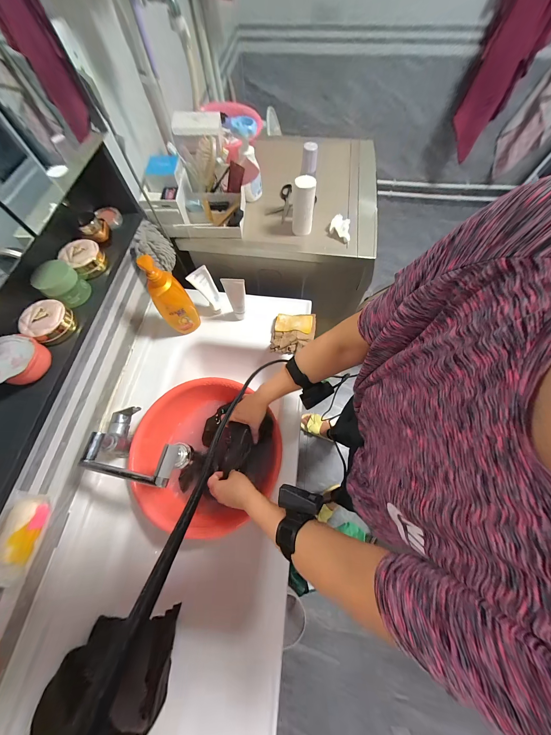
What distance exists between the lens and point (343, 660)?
3.035 feet

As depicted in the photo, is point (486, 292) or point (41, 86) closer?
point (486, 292)

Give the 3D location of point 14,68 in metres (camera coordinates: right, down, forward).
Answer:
(-1.405, -1.608, 1.295)

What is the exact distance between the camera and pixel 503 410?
0.185m

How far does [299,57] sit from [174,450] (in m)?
1.607

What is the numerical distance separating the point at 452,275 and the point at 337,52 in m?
1.491

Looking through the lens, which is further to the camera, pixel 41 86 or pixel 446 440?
pixel 41 86

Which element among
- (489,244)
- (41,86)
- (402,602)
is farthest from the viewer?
(41,86)

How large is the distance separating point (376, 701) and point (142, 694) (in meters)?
0.860

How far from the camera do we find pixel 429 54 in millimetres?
1082

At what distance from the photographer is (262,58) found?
1000 millimetres

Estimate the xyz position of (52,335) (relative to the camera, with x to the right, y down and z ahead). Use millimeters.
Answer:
(-365, -53, 394)

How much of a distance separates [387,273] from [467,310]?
75.68 inches

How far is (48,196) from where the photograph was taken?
0.795m

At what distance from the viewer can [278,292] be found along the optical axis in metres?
0.836

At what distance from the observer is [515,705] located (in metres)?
0.155

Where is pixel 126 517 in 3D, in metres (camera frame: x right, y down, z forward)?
(-0.368, 0.373, 0.597)

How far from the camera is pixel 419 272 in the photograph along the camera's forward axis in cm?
26.4

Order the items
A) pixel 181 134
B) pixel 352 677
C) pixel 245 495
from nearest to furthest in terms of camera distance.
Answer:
1. pixel 245 495
2. pixel 181 134
3. pixel 352 677

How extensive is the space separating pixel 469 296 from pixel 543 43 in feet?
6.693

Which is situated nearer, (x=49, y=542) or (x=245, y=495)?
(x=245, y=495)

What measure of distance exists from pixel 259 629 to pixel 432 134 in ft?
7.364

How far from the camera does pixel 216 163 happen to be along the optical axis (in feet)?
1.935
